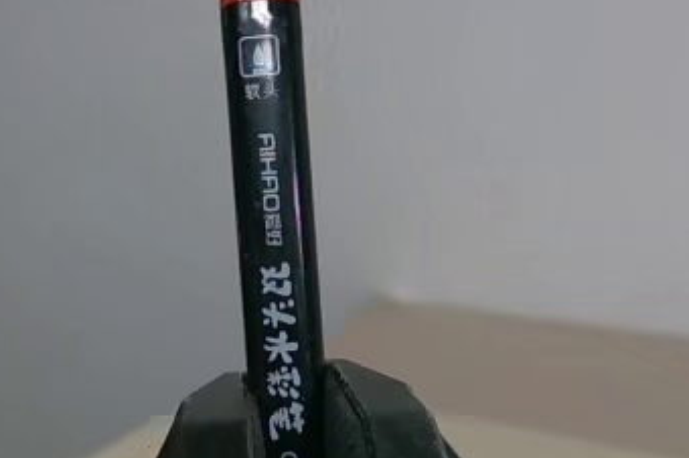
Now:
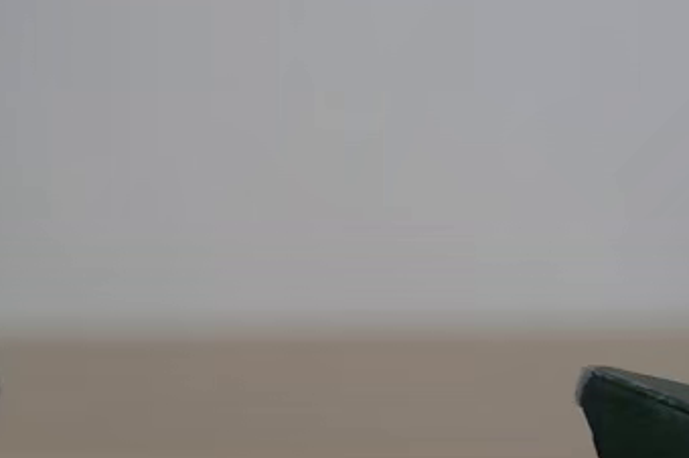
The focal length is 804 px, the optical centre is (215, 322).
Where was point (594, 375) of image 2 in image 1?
on the gripper
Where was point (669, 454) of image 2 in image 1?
on the gripper
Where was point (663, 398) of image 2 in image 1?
on the gripper
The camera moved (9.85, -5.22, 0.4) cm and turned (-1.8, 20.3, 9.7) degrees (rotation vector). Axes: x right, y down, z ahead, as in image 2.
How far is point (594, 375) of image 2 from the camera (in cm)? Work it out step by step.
In image 1: it moves with the camera, so can't triangulate
Estimated depth ≈ 9.9 cm
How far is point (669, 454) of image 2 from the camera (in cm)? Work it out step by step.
In image 1: it moves with the camera, so can't triangulate
Estimated depth ≈ 8.1 cm
